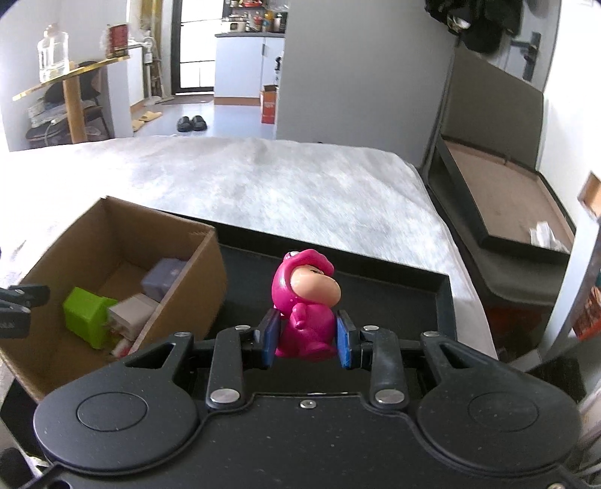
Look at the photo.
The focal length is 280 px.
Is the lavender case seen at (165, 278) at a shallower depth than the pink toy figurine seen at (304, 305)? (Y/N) N
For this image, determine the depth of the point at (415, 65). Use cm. It's 117.0 centimeters away.
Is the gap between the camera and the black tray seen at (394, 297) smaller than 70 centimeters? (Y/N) Y
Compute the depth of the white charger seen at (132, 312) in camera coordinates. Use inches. Approximately 8.1 inches.
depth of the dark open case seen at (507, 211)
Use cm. It's 50.2 centimeters away.
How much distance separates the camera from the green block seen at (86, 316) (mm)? Somewhere near 180 millimeters.
